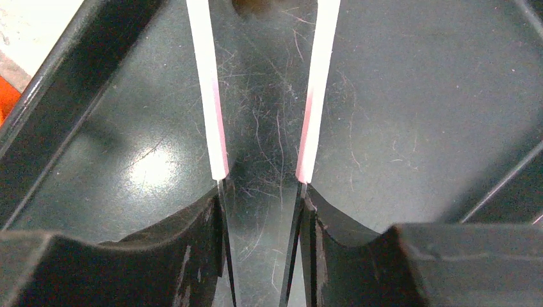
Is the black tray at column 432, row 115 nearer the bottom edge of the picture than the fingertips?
no
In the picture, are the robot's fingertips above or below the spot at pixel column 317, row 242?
above
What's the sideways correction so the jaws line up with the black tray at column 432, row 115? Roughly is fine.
right by 9 cm
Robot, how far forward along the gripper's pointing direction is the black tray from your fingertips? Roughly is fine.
4 cm
